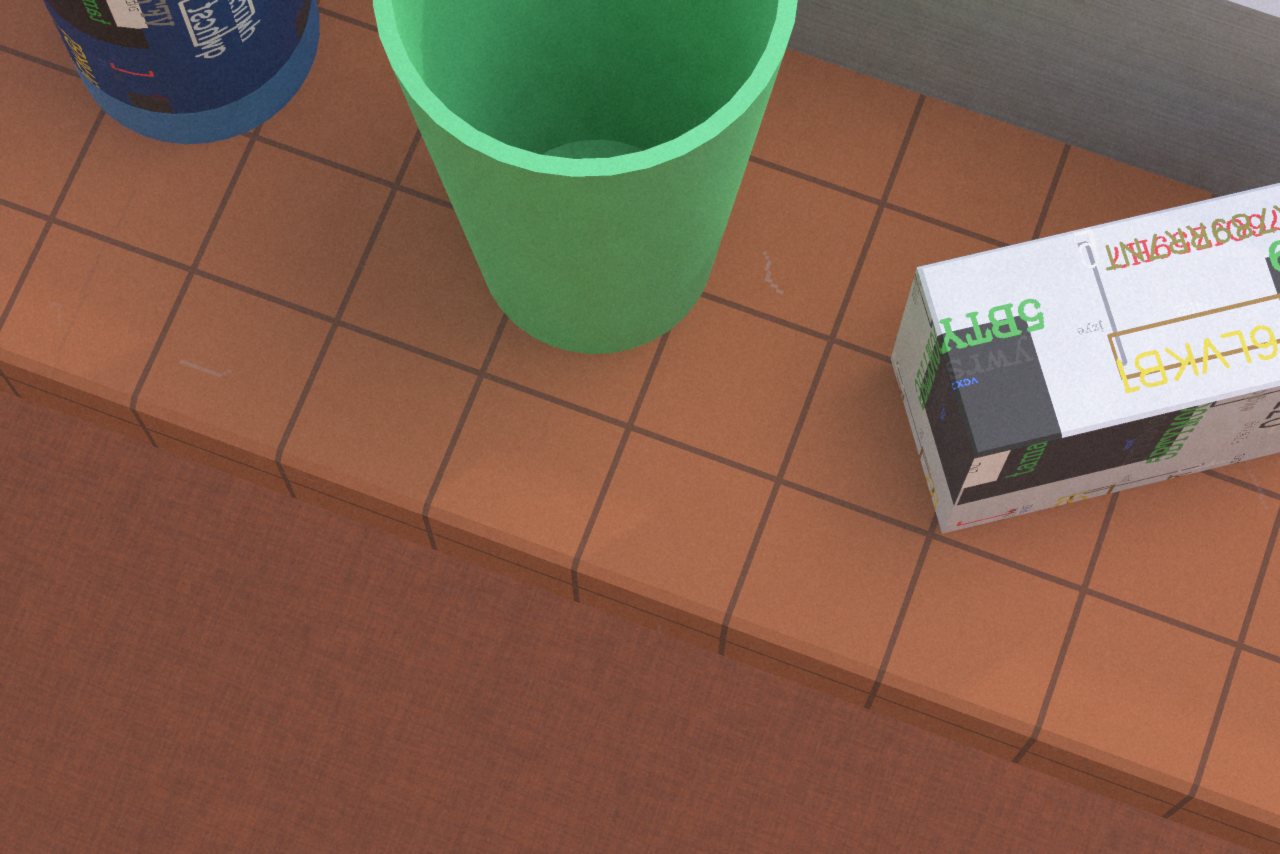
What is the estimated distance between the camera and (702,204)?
432mm

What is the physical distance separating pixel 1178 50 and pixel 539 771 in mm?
940

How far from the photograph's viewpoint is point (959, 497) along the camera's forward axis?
47.0 cm

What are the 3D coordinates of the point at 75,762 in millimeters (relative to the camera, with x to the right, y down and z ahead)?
(-304, 180, 1362)

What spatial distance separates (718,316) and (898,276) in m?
0.037

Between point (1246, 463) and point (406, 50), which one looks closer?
point (406, 50)

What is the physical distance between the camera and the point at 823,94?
0.523 metres

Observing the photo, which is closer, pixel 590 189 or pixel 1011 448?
pixel 590 189

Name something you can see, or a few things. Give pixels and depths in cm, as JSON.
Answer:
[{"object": "cup", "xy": [586, 99], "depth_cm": 50.1}]

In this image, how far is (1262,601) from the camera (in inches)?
19.31

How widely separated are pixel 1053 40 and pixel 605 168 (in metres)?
0.125

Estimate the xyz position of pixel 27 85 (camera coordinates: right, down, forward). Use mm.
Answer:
(-127, -71, 524)

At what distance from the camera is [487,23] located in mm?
460

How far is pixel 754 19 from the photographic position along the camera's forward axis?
0.431 metres

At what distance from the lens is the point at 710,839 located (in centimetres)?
135.0

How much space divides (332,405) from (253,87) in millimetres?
66

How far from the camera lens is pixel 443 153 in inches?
16.38

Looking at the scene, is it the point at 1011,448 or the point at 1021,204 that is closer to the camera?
the point at 1011,448
